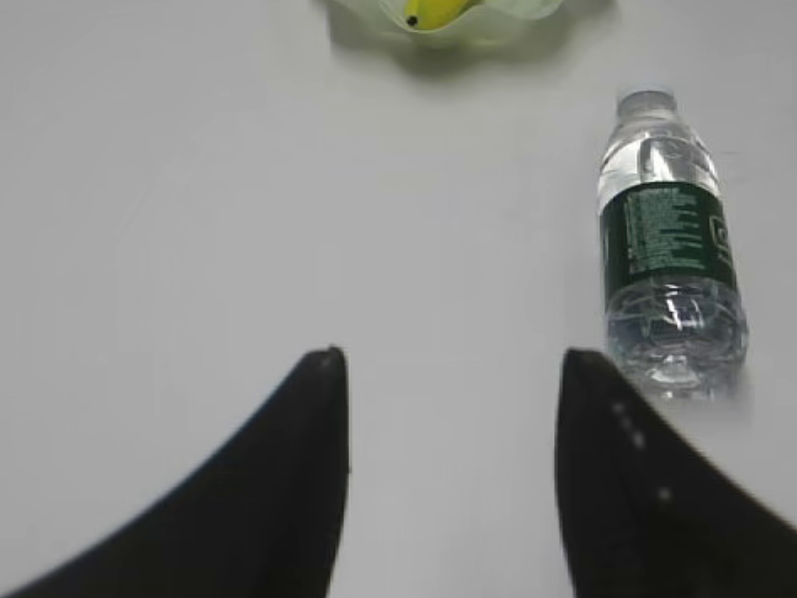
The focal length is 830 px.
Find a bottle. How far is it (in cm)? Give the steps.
Pixel: (673, 305)
Endpoints: (604, 252), (726, 237)
Span in pixels = √((726 − 604)² + (252 − 237)²) = 123 px
Physical span ≈ 5.4 cm
Depth = focal length × physical span / span in pixels = 830 × 5.4 / 123 = 36.4 cm
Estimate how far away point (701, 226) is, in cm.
36.9
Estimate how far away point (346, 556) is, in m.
0.341
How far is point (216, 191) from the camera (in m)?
0.478
